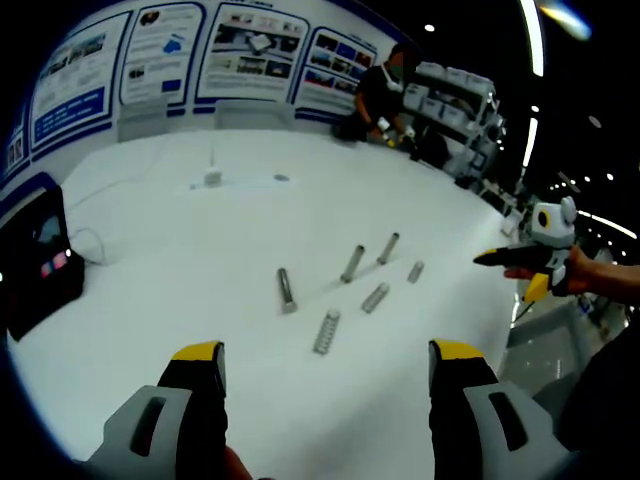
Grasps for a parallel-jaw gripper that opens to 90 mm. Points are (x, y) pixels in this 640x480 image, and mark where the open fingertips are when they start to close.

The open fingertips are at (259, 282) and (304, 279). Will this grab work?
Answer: Yes

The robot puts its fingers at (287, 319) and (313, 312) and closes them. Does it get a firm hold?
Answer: No

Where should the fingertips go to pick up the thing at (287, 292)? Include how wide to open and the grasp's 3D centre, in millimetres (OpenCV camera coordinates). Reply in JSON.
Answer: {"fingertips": [[269, 289], [297, 285]], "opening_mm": 34, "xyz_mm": [-47, 50, 245]}

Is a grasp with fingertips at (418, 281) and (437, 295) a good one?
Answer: No

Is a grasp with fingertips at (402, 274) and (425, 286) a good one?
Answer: No

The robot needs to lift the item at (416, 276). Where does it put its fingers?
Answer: [[406, 266], [424, 279]]

